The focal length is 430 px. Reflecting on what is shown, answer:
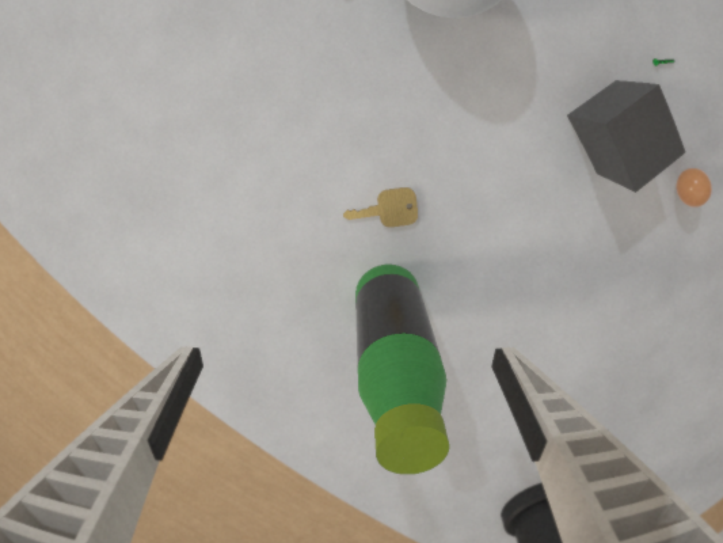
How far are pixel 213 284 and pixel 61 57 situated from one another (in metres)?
0.191

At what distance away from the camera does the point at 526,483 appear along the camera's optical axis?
15.08 inches

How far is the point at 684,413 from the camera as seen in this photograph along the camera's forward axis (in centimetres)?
35.8

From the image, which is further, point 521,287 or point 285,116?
point 521,287

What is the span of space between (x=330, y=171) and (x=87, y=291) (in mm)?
204

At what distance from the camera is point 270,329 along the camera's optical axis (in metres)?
0.294

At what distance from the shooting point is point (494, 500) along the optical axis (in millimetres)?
392

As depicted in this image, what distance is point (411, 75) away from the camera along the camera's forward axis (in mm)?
227

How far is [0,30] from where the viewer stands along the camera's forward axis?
0.190 meters

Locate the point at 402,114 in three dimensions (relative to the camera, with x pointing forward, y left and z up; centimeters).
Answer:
(23.7, -2.4, 9.1)

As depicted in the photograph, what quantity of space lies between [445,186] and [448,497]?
0.310m

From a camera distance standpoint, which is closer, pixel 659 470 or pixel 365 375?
pixel 365 375

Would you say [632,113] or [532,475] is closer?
[632,113]

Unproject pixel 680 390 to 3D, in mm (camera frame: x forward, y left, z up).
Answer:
(341, -327, -117)

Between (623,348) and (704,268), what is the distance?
0.336 ft

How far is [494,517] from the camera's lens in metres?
0.408

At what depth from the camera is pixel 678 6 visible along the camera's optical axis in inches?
7.84
